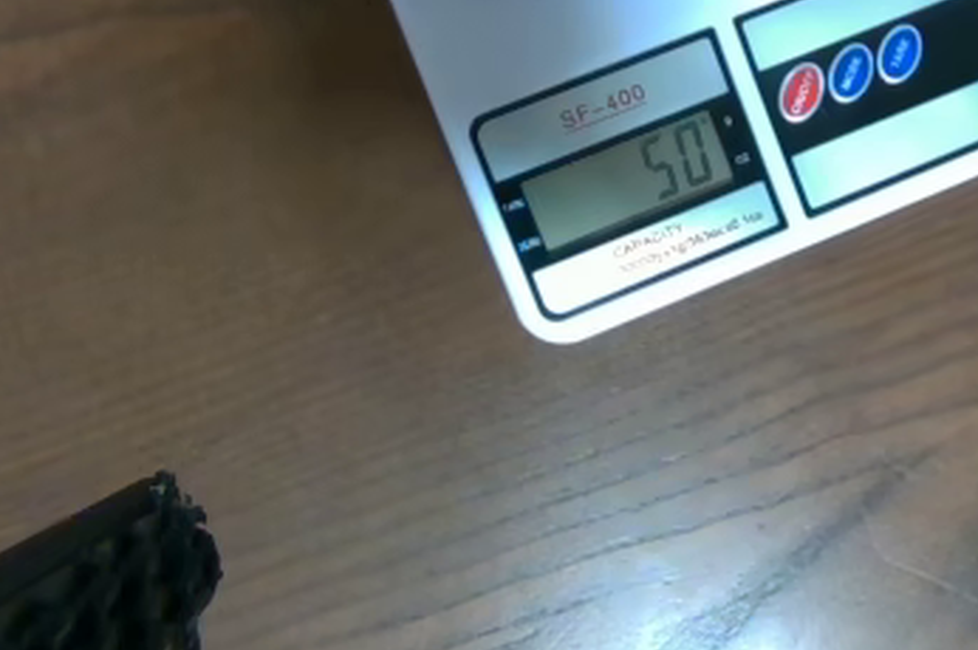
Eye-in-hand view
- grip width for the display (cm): 2
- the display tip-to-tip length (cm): 5
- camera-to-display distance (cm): 24
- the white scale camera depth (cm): 24
